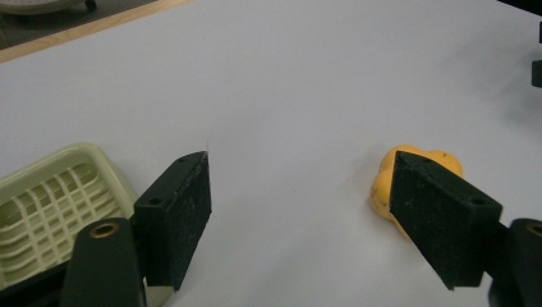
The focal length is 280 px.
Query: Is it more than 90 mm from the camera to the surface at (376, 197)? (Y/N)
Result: Y.
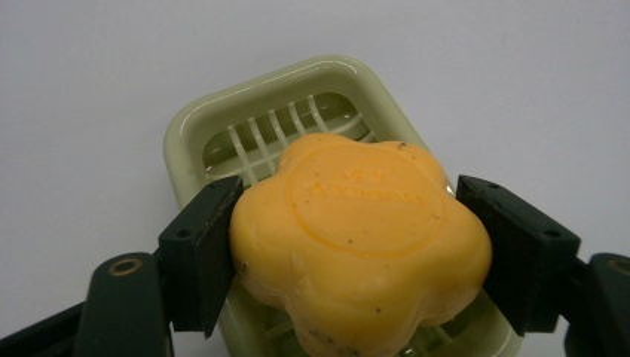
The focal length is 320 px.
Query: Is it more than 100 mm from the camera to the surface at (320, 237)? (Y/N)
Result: N.
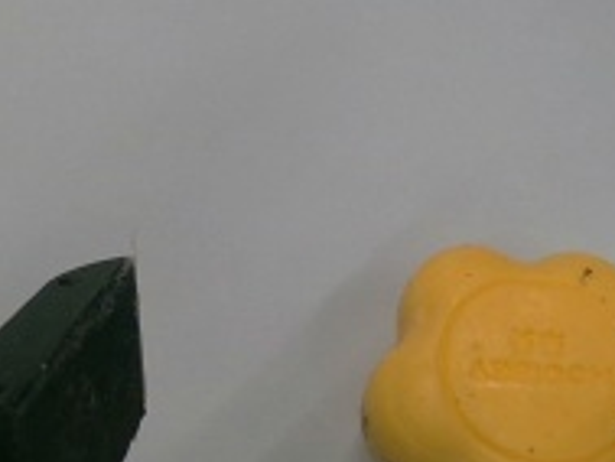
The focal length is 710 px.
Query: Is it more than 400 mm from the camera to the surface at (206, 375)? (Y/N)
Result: N.
